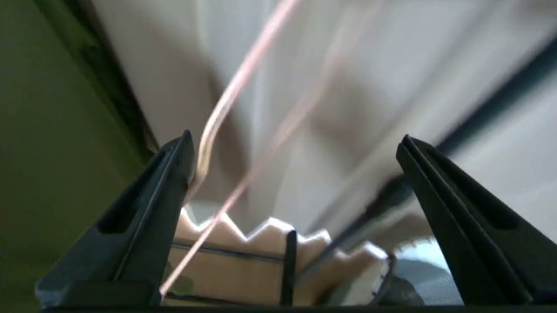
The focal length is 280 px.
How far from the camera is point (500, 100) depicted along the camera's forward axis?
10.08 inches

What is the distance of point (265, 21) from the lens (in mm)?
389

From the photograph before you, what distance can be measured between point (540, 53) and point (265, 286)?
3.356 feet

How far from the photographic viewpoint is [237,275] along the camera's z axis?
1.046m

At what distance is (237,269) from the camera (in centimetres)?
105.6

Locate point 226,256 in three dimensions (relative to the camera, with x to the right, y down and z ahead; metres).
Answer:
(-0.189, 0.369, 1.068)

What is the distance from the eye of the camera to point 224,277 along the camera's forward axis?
3.401 feet

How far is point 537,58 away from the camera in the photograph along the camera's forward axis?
229mm

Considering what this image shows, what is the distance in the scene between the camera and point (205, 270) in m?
1.037

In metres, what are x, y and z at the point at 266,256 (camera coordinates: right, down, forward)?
(-0.039, 0.378, 1.094)

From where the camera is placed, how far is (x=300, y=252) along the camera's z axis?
110.8cm

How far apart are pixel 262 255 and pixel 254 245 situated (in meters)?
0.047

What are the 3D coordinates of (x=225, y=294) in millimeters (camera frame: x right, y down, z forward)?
(-183, 485, 1012)

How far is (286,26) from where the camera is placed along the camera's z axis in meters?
0.395
